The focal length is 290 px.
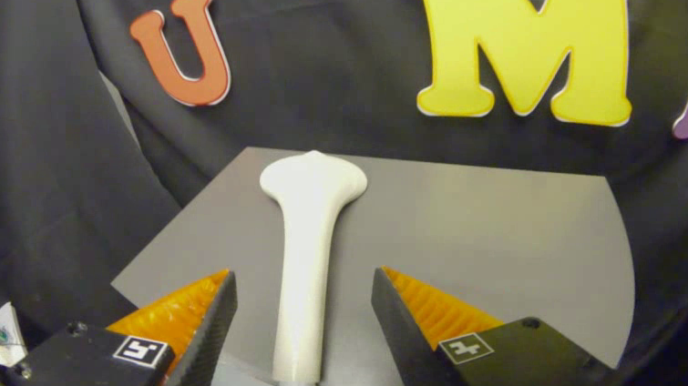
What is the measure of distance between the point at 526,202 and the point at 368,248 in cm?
14.9

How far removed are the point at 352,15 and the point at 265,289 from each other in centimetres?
35.2

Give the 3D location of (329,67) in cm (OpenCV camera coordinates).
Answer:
(-1.6, -19.3, 36.2)

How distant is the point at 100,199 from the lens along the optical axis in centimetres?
61.1

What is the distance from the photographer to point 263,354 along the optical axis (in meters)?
0.156

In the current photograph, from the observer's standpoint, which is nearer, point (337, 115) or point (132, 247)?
point (337, 115)

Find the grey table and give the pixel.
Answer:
(490, 238)

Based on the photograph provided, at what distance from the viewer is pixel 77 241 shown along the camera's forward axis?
0.553 metres

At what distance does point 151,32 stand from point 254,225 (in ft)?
1.616

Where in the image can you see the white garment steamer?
(306, 256)

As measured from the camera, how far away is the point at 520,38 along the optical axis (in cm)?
25.3

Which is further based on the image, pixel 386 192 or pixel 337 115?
pixel 337 115

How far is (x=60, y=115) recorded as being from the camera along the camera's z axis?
44.1 cm

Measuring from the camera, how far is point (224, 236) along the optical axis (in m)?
0.250

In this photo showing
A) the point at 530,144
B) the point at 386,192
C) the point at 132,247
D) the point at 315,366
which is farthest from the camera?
the point at 132,247

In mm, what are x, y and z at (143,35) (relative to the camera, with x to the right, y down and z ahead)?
(-393, -351, 396)

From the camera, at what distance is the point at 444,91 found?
13.72 inches

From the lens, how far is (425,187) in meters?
0.266
